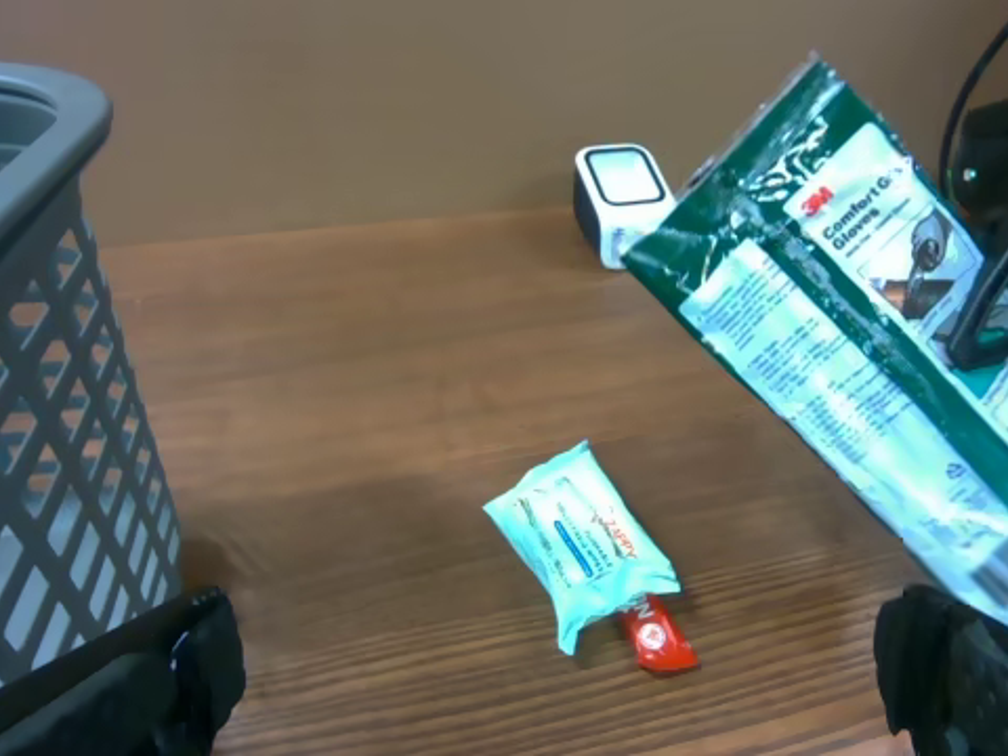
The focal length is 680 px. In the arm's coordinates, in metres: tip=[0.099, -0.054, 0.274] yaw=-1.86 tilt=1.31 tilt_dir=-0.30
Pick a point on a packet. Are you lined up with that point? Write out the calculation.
Packet: pixel (904, 360)
Spot straight below the gripper: below the picture
Error right in the picture ≈ 0.163 m
Error up in the picture ≈ 0.200 m
Picture right, in the arm's axes = (cos(yaw), sin(yaw)) = (cos(-1.86), sin(-1.86)) = (-0.285, -0.958)
Picture up, in the arm's axes = (-sin(yaw), cos(yaw)) = (0.958, -0.285)
Move = error right × picture right + error up × picture up = 0.163 × (-0.285, -0.958) + 0.200 × (0.958, -0.285) = (0.145, -0.213) m
Target = tip + move = (0.099, -0.054) + (0.145, -0.213) = (0.244, -0.267) m
Length of the move = √(0.145² + (-0.213)²) = 0.258 m
Lined up (within 0.02 m)? 0.258 ≥ 0.02, so no
